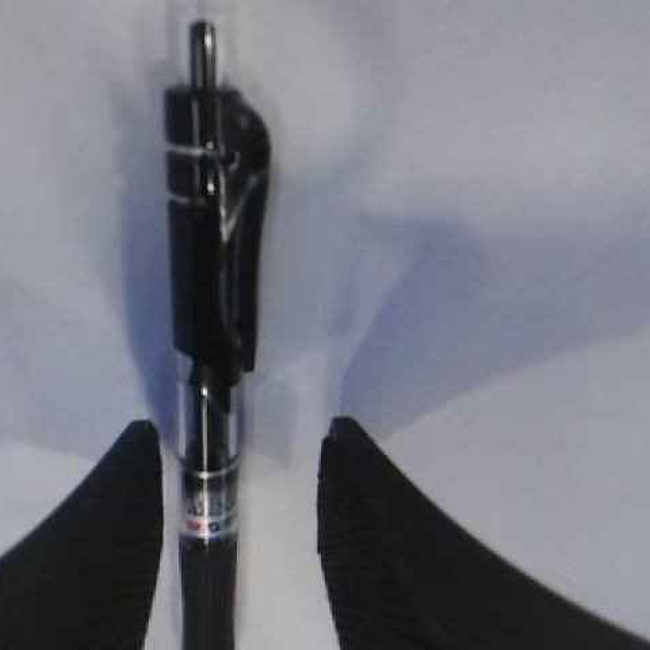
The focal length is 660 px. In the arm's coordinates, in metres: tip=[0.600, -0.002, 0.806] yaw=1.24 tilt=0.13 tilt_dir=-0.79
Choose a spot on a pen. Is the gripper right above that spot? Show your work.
Pen: pixel (211, 312)
Where the gripper would land: (237, 437)
Error right in the picture ≈ -0.004 m
Error up in the picture ≈ 0.025 m
Picture right, in the arm's axes = (cos(yaw), sin(yaw)) = (cos(1.24), sin(1.24)) = (0.325, 0.946)
Picture up, in the arm's axes = (-sin(yaw), cos(yaw)) = (-0.946, 0.325)
Move = error right × picture right + error up × picture up = -0.004 × (0.325, 0.946) + 0.025 × (-0.946, 0.325) = (-0.025, 0.004) m
New position = tip + move = (0.600, -0.002) + (-0.025, 0.004) = (0.575, 0.002) m
Distance to move = √((-0.025)² + 0.004²) = 0.025 m
Lined up (within 0.02 m)? 0.025 ≥ 0.02, so no
